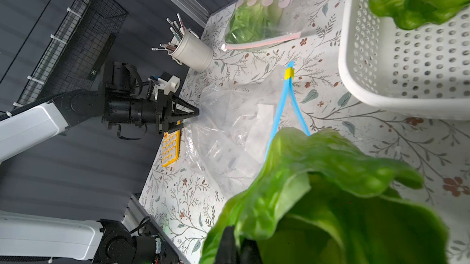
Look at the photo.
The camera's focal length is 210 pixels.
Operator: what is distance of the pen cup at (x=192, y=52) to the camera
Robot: The camera is 64.8 cm from the pen cup at (x=192, y=52).
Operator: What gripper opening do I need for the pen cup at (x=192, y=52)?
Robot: I'd estimate 10.7 cm.
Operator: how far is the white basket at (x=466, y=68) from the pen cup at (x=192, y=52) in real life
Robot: About 59.4 cm.
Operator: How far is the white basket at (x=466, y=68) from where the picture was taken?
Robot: It's about 22.6 cm away.
